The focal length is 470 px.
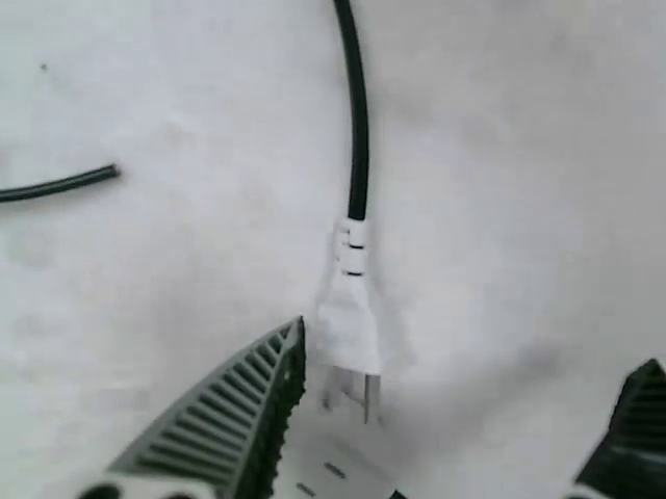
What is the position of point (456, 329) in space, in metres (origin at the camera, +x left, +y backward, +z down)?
(-0.039, -0.140, 0.025)

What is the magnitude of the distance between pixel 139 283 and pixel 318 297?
5.1cm

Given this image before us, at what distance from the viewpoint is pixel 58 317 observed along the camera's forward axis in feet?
0.460

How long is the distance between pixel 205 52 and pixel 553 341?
124 mm

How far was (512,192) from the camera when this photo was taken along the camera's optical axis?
12.2cm

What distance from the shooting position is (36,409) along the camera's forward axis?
0.155m

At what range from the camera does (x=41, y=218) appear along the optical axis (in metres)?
0.125

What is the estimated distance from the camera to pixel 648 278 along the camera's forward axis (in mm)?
132

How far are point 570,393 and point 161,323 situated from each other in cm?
12.8

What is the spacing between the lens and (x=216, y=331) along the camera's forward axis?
0.465ft

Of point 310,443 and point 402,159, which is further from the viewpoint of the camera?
point 310,443

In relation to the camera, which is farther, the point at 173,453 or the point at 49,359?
the point at 49,359

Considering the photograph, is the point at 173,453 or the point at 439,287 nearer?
the point at 173,453

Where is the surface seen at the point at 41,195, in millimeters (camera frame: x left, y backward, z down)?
(72, -122, -12)

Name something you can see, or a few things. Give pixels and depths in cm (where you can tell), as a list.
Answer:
- table [541,156]: 11.7 cm
- black cord [359,125]

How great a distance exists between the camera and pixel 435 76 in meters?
0.110

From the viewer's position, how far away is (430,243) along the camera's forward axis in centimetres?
12.9
